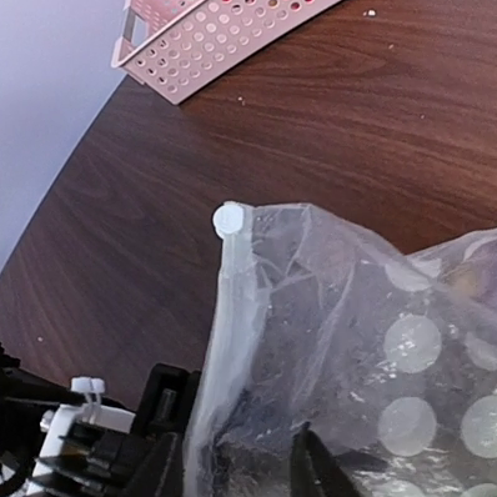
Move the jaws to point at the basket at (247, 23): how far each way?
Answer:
Right 15 mm; up 114 mm.
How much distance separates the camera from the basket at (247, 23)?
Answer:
358 mm.
